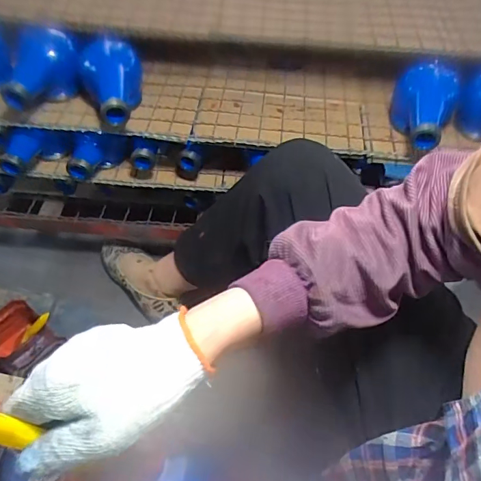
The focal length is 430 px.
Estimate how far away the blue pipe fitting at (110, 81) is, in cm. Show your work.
Edge pixels: (110, 37), (110, 125)
Actual size: about 13.3 cm
Size in pixels = 125 - 37 = 88 px
Depth = focal length * actual size / size in pixels = 430 * 13.3 / 88 = 65.0 cm
